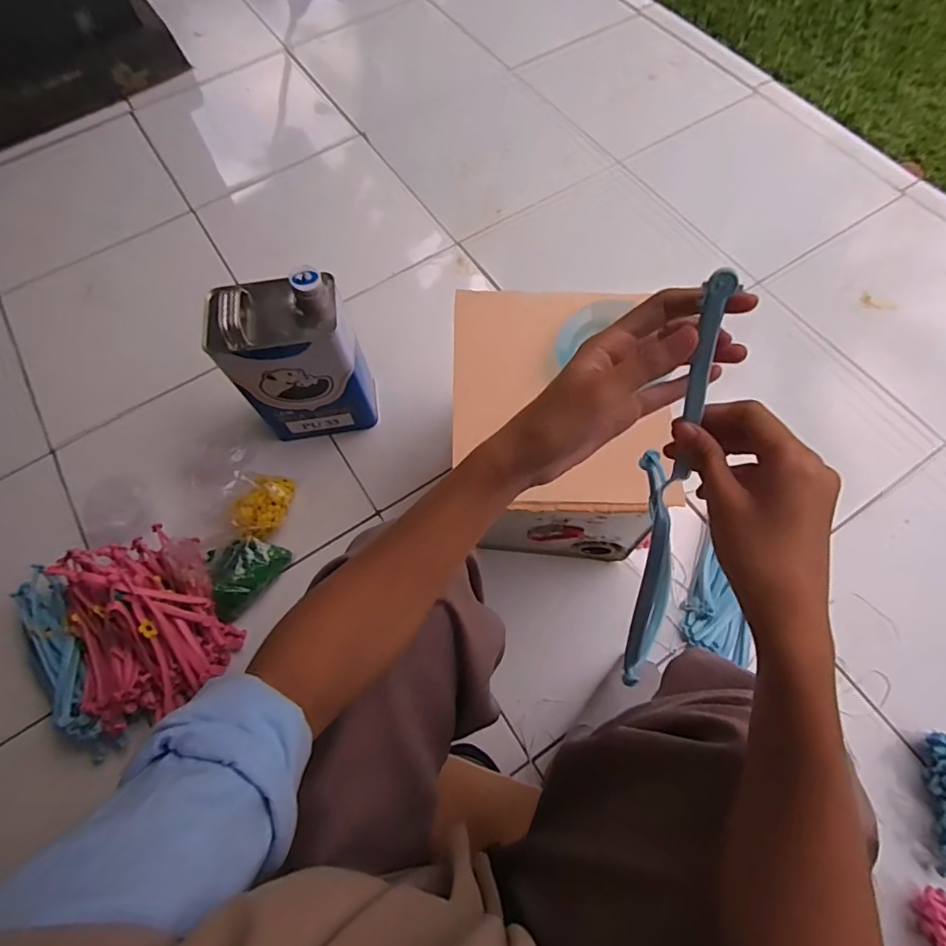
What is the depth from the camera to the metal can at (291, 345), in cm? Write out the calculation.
Opposite edges: (203, 349), (361, 349)
Actual size across the line of sight: about 23.1 cm
Apparent size = 361 - 203 = 158 px
Focal length: about 510 px
Depth = focal length * actual size / apparent size = 510 * 23.1 / 158 = 74.6 cm
